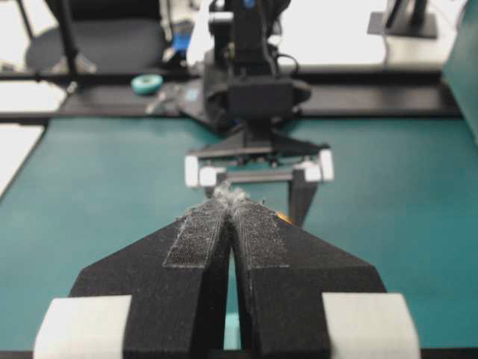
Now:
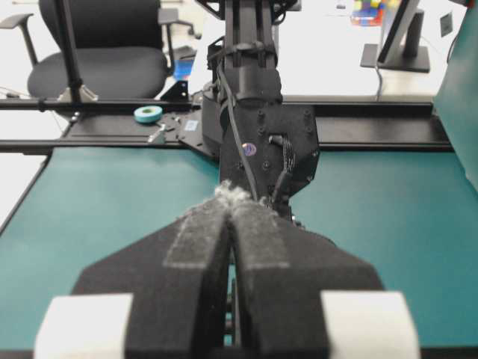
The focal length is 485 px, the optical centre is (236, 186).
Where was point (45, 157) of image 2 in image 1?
[42, 127]
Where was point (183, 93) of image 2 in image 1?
[182, 64]
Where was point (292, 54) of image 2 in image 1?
[295, 23]
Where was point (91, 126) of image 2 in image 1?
[88, 97]
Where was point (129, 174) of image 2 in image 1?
[129, 144]
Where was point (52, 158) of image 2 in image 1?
[49, 129]
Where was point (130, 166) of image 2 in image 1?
[129, 136]
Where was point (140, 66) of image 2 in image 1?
[139, 39]
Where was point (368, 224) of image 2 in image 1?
[376, 191]
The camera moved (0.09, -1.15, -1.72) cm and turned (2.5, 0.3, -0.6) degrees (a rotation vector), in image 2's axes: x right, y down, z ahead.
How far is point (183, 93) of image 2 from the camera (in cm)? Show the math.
In image 1: (182, 64)
Lens distortion: small
Without the rotation = (182, 64) rotated by (-2.5, -0.3, 0.6) degrees = (181, 86)
Parallax in y = 86 − 93 = -7 px, too small to triangulate
Estimated depth ≈ 76.7 cm
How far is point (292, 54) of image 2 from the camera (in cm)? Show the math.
In image 1: (295, 23)
Lens distortion: small
Without the rotation = (295, 23) rotated by (-2.5, -0.3, 0.6) degrees = (293, 47)
Parallax in y = 47 − 54 = -7 px, too small to triangulate
Estimated depth ≈ 107.4 cm
